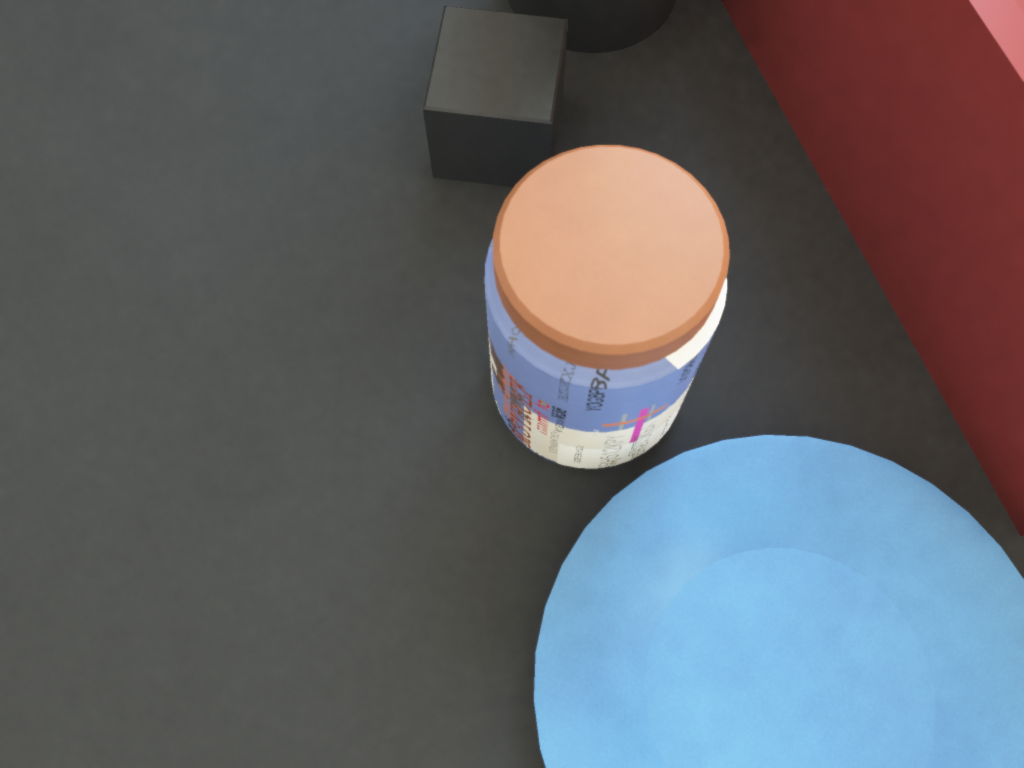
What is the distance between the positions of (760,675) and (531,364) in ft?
0.449

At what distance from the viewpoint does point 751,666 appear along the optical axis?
33.1 cm

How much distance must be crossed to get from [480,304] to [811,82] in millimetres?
153

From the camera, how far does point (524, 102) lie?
35.9cm

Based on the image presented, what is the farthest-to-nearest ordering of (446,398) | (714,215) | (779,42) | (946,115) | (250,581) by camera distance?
(779,42) → (446,398) → (250,581) → (946,115) → (714,215)

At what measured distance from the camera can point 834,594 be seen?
13.34 inches

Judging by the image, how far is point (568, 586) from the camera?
32.8cm

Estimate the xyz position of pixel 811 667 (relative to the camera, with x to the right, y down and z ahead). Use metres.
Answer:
(0.099, 0.094, 0.331)

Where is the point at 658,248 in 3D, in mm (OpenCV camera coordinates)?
(40, -37, 270)

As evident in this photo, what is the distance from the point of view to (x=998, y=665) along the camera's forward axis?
32.2 cm

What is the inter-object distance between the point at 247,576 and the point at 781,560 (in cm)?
18.5

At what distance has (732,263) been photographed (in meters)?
0.388

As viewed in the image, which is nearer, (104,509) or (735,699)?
(735,699)

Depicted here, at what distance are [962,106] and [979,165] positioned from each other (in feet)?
0.061

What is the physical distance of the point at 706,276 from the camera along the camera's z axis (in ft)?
0.876

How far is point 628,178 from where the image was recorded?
278 millimetres

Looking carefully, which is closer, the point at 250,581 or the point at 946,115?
the point at 946,115
